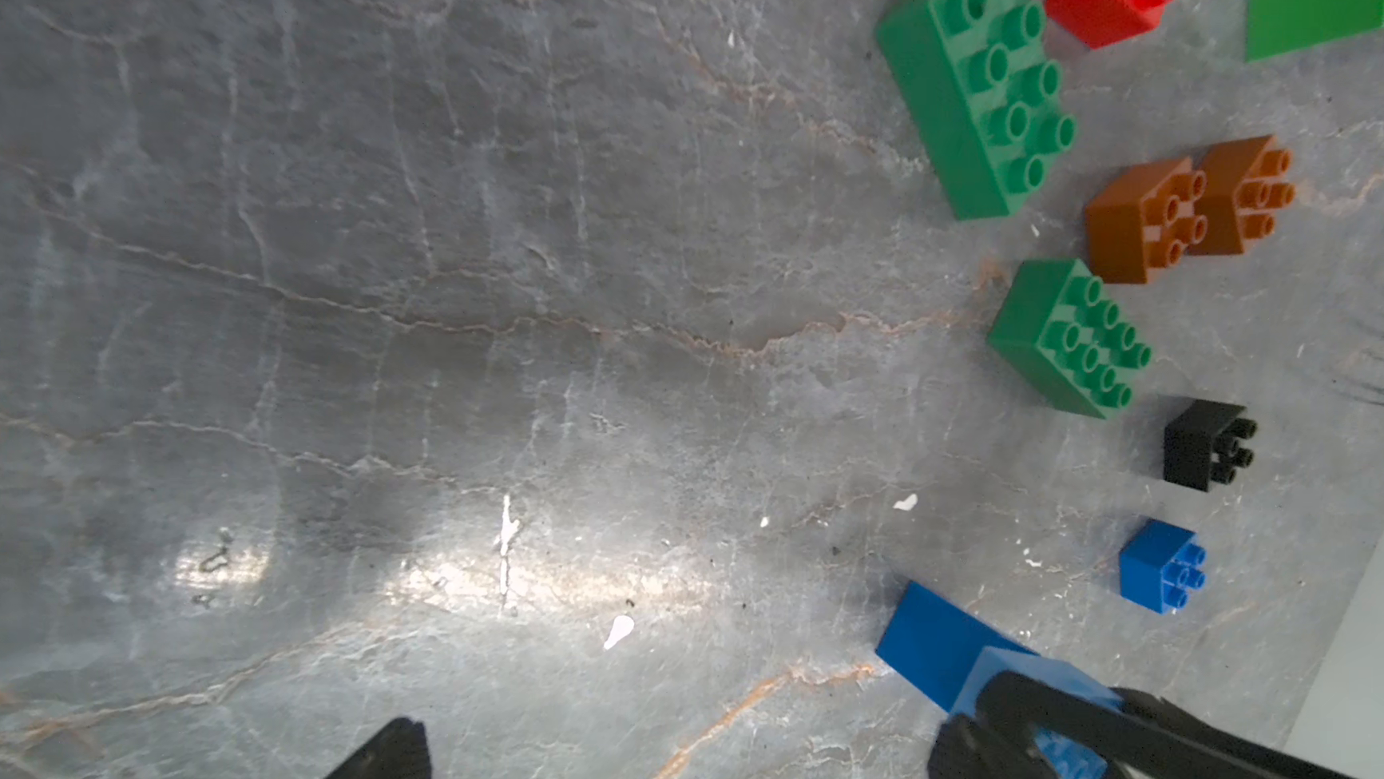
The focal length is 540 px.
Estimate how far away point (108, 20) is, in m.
0.09
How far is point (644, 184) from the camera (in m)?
0.13
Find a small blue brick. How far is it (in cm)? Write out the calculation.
Location: (1160, 565)
Edge pixels: (1145, 607), (1180, 527)
Size in the image = sqrt((1180 - 1145)^2 + (607 - 527)^2) = 87 px
Actual size ≈ 4.3 cm
Depth = focal length * actual size / size in the image = 540 * 4.3 / 87 = 26.7 cm
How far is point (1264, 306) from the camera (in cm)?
29.0
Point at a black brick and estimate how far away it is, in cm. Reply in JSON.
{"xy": [1205, 447], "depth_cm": 26.2}
